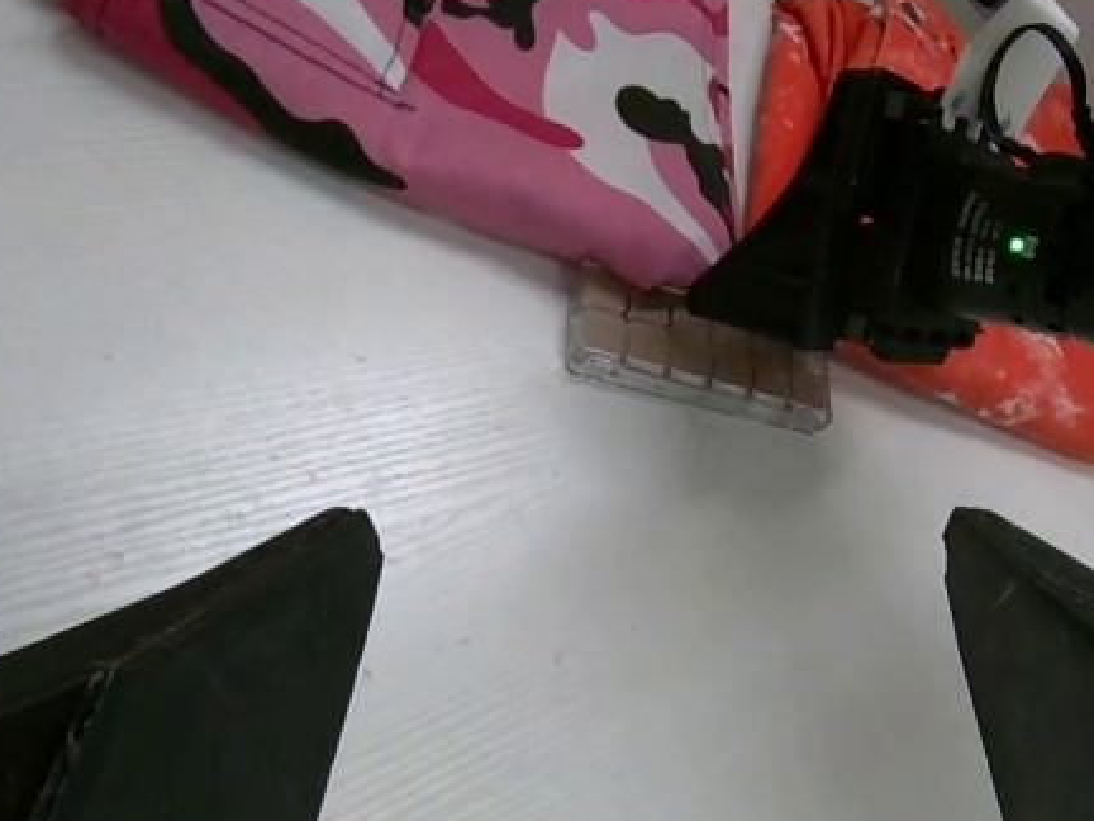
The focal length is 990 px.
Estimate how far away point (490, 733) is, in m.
0.34
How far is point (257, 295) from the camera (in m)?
0.35
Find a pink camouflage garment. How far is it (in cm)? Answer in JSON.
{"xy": [457, 1], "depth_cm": 42.6}
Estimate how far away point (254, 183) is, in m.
0.37
